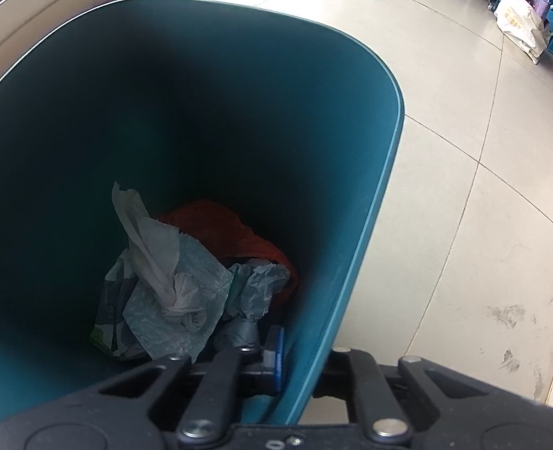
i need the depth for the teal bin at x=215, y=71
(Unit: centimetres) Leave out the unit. 19.5
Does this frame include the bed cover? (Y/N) N
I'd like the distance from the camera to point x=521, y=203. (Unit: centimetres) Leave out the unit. 43.3
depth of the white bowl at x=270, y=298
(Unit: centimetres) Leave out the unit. white bowl not visible
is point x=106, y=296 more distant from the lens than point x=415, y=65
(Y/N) N
